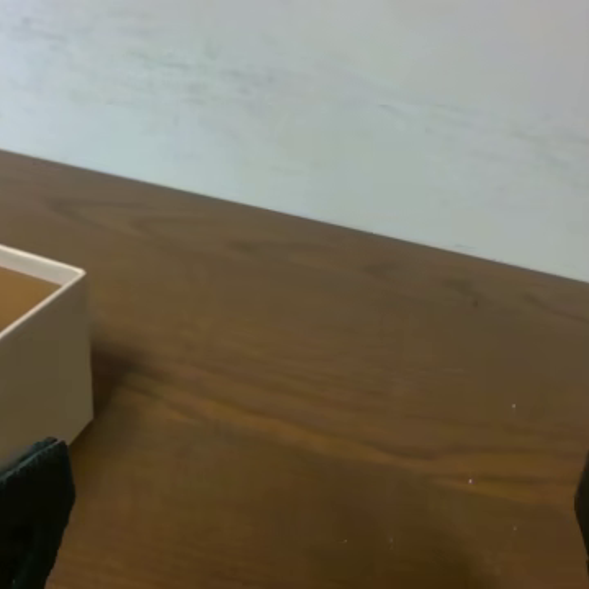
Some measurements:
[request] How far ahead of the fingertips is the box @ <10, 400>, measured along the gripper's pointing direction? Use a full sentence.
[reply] Projected onto the approach axis, the distance from the fingertips to the box @ <10, 400> comes to 11.6 centimetres.
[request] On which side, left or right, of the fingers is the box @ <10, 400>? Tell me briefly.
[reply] The box @ <10, 400> lies to the gripper's left.
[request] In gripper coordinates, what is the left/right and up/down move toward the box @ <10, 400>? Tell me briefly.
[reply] Go 13.3 centimetres left and 6.6 centimetres down.
